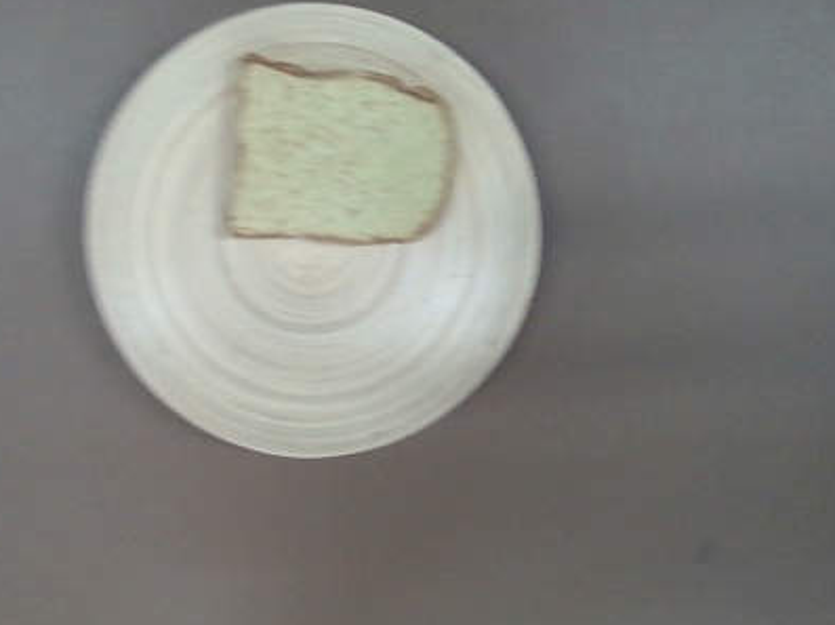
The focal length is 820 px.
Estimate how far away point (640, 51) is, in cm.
56.0
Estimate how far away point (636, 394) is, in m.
0.63
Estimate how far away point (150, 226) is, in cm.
55.8
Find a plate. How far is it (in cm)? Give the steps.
Location: (306, 348)
Edges: (85, 231), (539, 231)
Size in pixels = 539 - 85 = 454 px
True size: about 30.5 cm
Depth = focal length * true size / size in pixels = 820 * 30.5 / 454 = 55.1 cm
